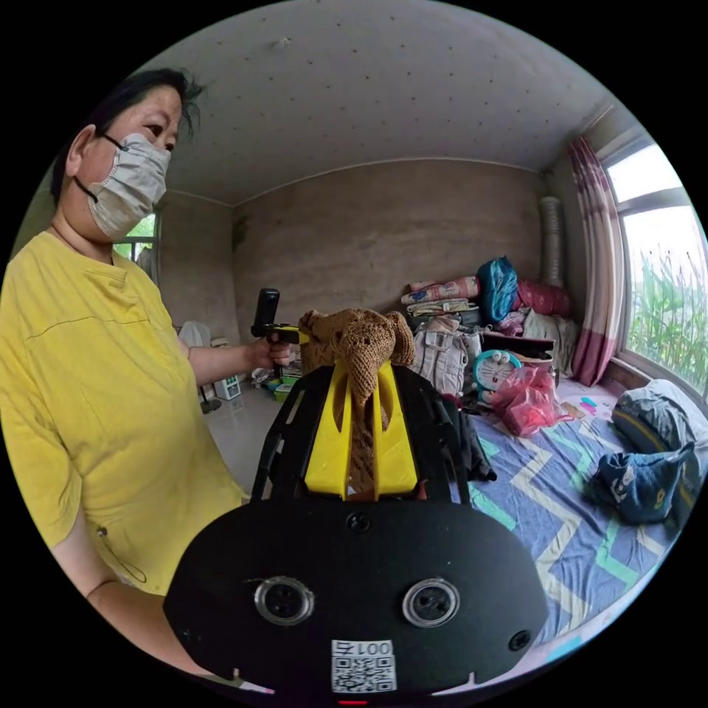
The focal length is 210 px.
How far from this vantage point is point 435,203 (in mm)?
1910

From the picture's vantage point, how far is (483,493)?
0.58 m

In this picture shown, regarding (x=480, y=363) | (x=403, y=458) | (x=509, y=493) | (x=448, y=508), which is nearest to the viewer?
(x=448, y=508)

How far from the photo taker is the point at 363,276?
2379 millimetres

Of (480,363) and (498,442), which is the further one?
(480,363)

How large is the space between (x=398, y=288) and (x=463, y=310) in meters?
0.81

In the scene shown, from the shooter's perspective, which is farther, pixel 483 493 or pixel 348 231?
pixel 348 231

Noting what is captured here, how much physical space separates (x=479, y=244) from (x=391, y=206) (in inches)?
44.09

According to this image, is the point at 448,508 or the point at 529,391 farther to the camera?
the point at 529,391

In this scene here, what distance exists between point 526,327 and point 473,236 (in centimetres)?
118.5

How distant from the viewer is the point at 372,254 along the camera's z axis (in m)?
2.28

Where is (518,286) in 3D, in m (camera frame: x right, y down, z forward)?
(1.675, -0.751, 1.681)

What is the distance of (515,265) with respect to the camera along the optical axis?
1.85 metres

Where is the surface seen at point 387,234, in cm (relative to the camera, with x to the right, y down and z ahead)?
(36.1, -145.9, 217.4)

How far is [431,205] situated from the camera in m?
1.93

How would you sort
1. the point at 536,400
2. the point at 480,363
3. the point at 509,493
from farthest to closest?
the point at 480,363 → the point at 536,400 → the point at 509,493

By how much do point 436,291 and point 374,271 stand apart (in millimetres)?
806

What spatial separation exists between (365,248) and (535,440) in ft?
7.99

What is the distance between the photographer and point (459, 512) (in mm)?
44

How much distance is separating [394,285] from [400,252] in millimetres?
403

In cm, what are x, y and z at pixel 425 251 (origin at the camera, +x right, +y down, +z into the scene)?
(79.2, -123.9, 212.1)

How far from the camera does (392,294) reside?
2.35m

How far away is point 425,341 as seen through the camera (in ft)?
4.61
